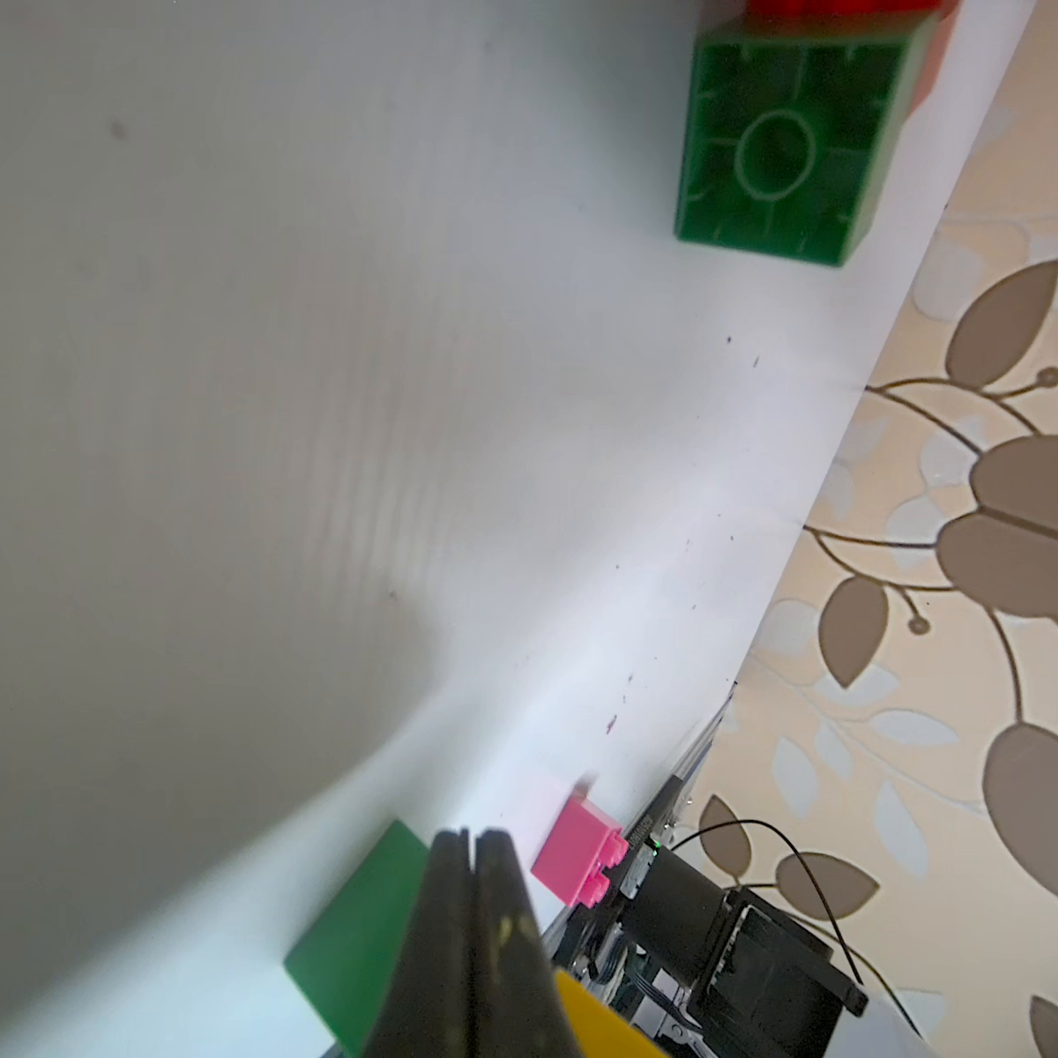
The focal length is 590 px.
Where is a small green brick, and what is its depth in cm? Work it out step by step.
Position in the image: (801, 90)
Edge pixels: (688, 113), (895, 141)
Size in the image = sqrt((895 - 688)^2 + (141 - 113)^2) = 209 px
Actual size: about 3.4 cm
Distance = focal length * actual size / size in the image = 590 * 3.4 / 209 = 9.6 cm
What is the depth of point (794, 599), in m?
0.629
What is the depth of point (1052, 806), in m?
0.521
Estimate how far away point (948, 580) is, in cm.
55.3
